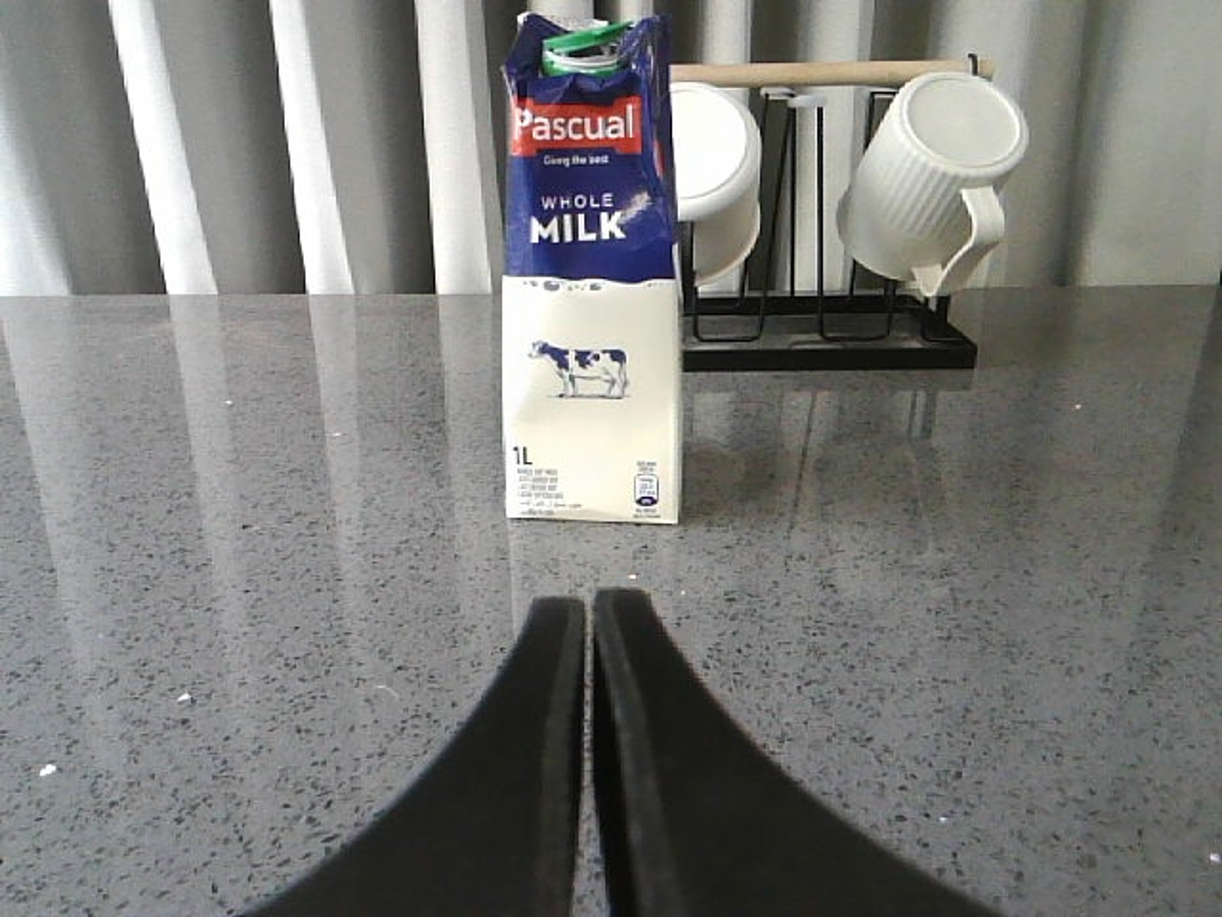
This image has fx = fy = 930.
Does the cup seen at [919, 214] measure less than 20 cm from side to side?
Yes
